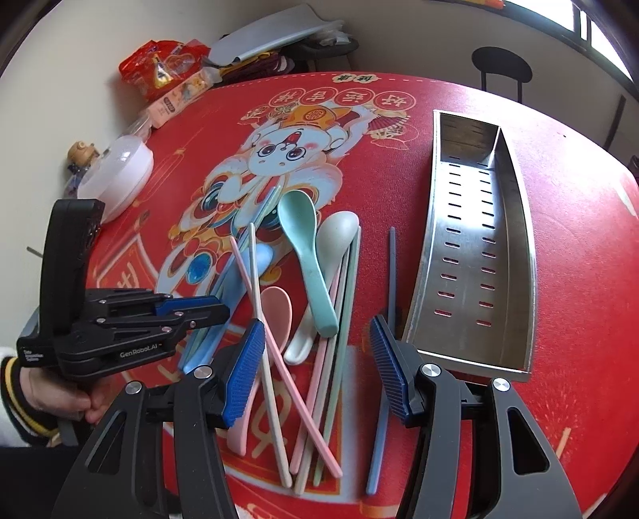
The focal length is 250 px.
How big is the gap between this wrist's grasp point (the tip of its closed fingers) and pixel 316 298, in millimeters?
56

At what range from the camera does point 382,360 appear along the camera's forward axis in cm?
10.1

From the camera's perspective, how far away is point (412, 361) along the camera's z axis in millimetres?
87

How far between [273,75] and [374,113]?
2.003 feet

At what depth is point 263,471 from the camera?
0.480 ft

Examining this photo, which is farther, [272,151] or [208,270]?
[272,151]

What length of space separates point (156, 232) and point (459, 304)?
0.392m

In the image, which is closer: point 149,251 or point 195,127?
point 149,251

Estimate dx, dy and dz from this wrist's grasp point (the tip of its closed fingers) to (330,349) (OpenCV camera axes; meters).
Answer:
(0.010, 0.028, 0.051)

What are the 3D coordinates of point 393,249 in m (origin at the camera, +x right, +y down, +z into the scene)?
(0.068, -0.014, 0.206)

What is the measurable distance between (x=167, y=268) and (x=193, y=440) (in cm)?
27.8

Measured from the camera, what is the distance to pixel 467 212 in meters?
0.207

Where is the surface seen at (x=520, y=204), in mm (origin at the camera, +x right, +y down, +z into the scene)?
(183, -54, 157)

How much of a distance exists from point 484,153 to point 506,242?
5.42 inches

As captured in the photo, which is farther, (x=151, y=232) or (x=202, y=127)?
(x=202, y=127)

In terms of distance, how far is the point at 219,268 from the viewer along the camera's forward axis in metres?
0.250

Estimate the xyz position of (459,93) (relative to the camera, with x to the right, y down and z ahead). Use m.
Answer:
(0.267, -0.318, 0.314)

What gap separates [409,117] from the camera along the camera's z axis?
0.978 feet

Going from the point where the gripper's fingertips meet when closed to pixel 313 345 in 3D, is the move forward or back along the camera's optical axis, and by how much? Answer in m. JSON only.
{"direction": "forward", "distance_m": 0.061}

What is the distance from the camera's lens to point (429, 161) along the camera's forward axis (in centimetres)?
24.9

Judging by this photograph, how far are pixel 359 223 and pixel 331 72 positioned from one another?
1.505 ft

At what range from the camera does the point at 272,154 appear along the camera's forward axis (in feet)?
1.053

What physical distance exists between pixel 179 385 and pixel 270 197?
0.796ft

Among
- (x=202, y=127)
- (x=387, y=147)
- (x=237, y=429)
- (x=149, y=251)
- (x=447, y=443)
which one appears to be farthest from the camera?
(x=202, y=127)

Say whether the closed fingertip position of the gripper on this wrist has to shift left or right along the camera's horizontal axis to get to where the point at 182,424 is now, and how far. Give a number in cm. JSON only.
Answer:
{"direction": "left", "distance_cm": 3.8}

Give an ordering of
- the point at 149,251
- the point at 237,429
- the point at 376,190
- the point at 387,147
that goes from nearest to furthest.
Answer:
the point at 237,429
the point at 376,190
the point at 387,147
the point at 149,251

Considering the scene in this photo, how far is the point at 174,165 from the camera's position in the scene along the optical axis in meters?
0.401
